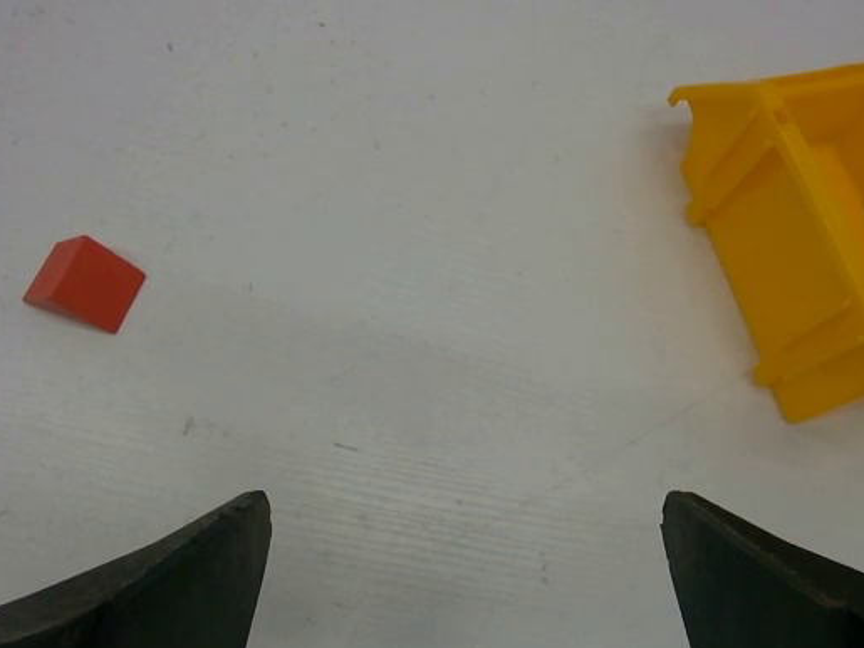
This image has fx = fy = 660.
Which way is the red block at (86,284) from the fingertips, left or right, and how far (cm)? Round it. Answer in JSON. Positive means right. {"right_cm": -15}
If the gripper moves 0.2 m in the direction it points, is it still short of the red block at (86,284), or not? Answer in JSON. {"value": false}
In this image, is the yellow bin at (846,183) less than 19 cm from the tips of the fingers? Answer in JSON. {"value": false}
